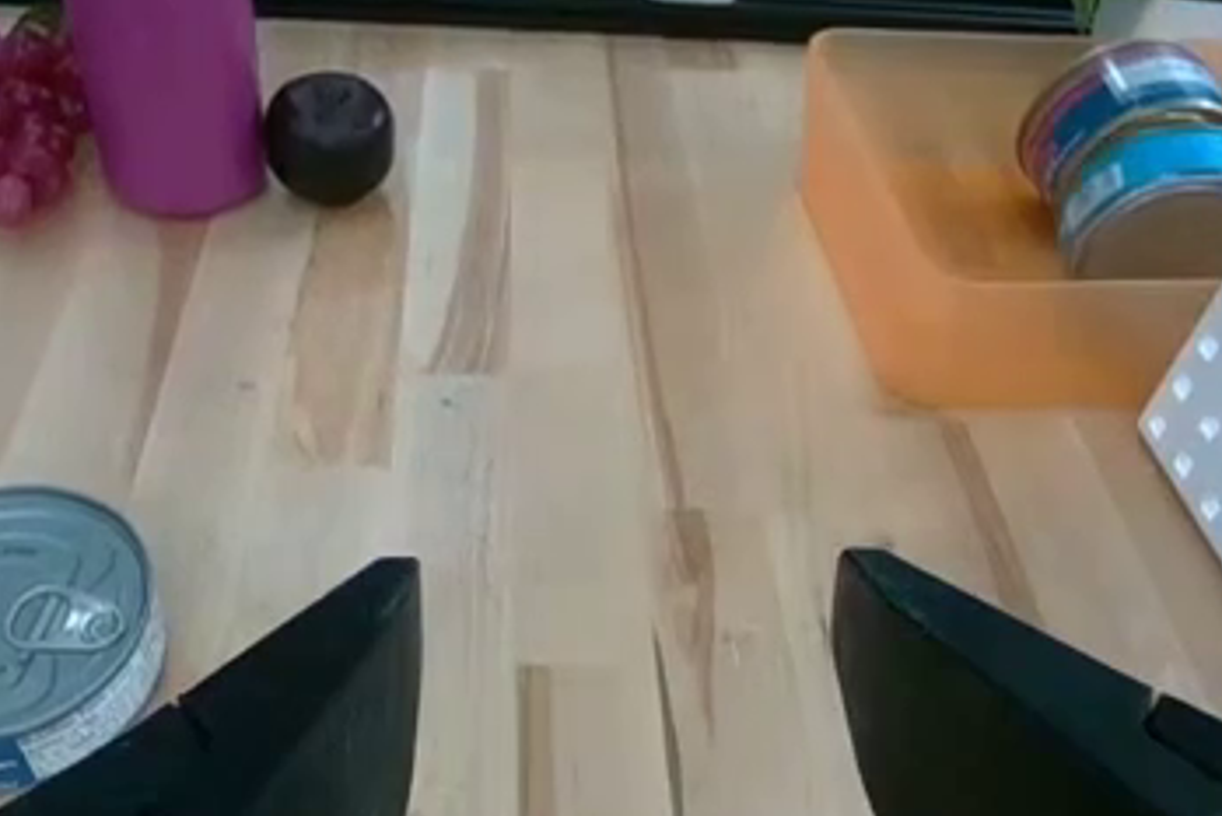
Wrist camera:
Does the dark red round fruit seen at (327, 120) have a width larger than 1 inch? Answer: yes
